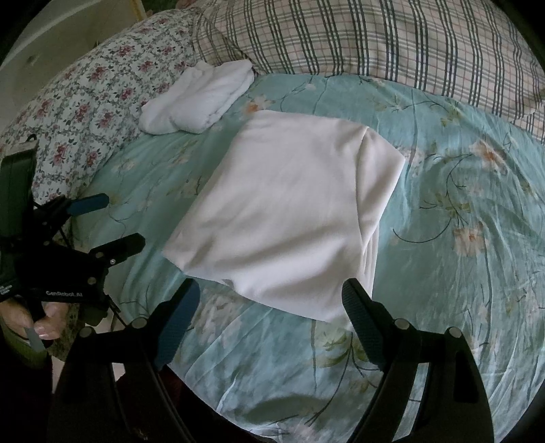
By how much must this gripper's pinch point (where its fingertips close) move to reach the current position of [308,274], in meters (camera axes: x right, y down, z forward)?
(0.035, 0.011, 0.067)

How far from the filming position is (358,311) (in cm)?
9.1

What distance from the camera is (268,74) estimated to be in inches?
21.83

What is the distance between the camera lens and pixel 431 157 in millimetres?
294

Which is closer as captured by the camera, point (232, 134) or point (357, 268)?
point (357, 268)

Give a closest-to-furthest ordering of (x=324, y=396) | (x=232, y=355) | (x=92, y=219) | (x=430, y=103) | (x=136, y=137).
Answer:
1. (x=324, y=396)
2. (x=232, y=355)
3. (x=430, y=103)
4. (x=92, y=219)
5. (x=136, y=137)

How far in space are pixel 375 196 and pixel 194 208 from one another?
0.22 m

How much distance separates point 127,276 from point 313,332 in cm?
29.3

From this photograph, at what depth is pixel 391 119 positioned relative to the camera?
13.78 inches

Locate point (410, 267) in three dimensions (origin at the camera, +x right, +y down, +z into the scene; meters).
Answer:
(0.161, 0.049, 0.199)

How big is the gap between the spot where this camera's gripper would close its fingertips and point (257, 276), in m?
0.07

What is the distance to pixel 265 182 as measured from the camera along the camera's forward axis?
0.25 meters

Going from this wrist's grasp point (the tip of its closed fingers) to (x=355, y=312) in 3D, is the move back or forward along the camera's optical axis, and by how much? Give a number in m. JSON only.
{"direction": "back", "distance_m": 0.036}

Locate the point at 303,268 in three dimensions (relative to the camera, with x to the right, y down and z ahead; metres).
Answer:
(0.032, 0.042, 0.198)

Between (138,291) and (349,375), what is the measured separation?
0.30m

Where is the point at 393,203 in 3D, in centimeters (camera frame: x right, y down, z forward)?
(17.5, -3.0, 25.9)

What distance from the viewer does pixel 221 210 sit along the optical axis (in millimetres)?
240

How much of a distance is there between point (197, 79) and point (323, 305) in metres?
0.80

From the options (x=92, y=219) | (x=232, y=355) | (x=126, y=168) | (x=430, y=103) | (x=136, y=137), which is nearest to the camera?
(x=232, y=355)

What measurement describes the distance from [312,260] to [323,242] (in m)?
0.02

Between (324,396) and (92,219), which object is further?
(92,219)

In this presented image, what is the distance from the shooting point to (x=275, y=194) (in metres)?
0.24

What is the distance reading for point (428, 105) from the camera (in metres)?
0.32

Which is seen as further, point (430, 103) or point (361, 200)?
point (430, 103)

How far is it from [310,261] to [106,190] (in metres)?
0.56

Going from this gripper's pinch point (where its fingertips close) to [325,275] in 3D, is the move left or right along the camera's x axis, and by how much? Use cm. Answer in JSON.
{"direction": "right", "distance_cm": 5.2}

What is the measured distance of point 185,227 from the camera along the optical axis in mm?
238
